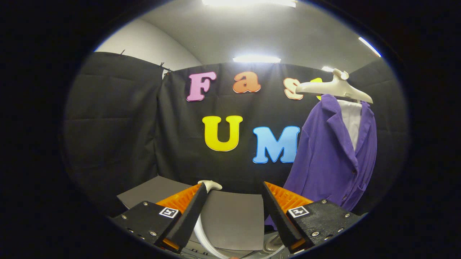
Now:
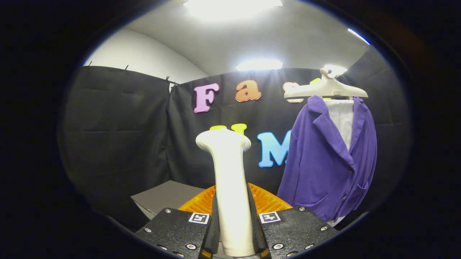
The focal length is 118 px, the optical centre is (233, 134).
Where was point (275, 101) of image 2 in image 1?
[274, 95]
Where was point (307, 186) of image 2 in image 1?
[314, 187]
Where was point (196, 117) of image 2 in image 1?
[188, 106]
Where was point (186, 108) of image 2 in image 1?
[178, 95]
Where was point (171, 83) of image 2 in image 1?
[165, 70]
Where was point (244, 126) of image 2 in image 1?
[240, 118]
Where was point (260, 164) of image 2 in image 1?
[255, 160]
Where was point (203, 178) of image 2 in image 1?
[192, 173]
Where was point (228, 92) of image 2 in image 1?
[225, 82]
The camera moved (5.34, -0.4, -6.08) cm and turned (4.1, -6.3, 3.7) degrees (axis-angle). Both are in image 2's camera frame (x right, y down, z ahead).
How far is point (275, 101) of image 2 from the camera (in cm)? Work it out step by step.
Same point in image 1: (274, 95)
Lens distortion: too large to triangulate
Estimated depth ≈ 88.0 cm
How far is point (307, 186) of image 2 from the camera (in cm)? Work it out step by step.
Same point in image 1: (314, 187)
Lens distortion: too large to triangulate
Estimated depth ≈ 27.5 cm
